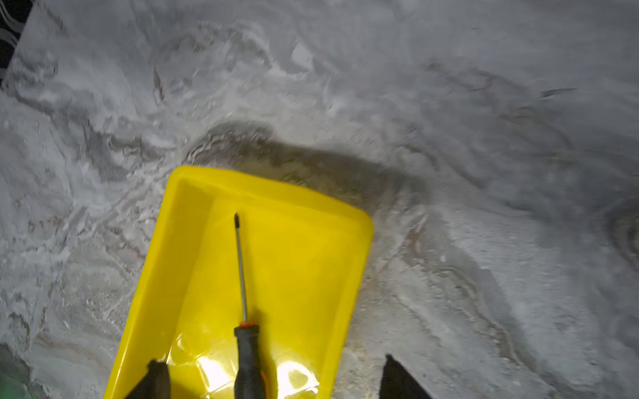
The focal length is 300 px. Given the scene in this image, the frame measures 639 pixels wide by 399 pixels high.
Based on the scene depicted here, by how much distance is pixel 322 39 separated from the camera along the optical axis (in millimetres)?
337

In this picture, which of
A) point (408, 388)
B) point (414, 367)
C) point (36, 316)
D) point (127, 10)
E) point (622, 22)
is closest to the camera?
point (408, 388)

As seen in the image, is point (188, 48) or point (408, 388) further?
point (188, 48)

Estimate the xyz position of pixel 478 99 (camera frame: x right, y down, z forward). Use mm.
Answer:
(143, -86, 302)

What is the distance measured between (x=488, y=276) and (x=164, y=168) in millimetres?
345

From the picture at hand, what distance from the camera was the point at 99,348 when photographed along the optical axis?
1.006 ft

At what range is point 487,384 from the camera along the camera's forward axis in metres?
0.259

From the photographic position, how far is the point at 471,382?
0.261 m

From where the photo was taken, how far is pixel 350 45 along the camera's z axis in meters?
0.331

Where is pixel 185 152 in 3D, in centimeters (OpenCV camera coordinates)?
(-16.0, -5.2, 33.7)

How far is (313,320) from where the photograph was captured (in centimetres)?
28.1

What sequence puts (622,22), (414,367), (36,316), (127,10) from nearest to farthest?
(414,367) < (622,22) < (36,316) < (127,10)

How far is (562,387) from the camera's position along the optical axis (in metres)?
0.253

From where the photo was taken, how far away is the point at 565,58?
0.299 m

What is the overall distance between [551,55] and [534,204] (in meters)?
0.127

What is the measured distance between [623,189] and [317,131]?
0.254 meters

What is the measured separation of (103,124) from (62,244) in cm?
15.4

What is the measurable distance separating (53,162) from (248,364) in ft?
1.199

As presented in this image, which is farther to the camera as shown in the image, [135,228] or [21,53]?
[21,53]

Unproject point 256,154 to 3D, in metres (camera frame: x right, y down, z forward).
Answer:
(-0.072, -0.046, 0.324)

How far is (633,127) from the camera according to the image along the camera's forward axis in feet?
0.924

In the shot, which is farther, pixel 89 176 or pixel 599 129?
pixel 89 176

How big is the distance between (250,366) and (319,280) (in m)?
0.096
